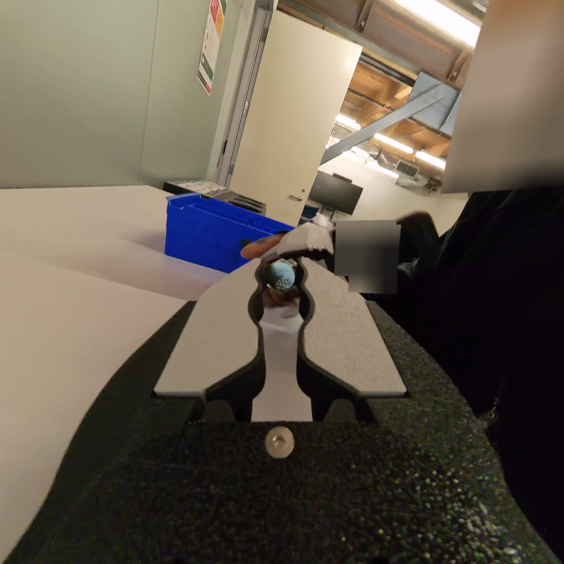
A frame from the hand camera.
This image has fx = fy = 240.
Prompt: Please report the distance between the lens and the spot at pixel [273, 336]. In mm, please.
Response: 315

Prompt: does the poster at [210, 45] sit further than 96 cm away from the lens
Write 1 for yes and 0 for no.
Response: 1

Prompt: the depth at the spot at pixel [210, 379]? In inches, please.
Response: 2.6

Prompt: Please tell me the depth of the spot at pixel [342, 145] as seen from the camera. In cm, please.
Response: 302.6

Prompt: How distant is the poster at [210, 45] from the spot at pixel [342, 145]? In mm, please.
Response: 2202

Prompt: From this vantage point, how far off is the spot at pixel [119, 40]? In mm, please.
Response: 623

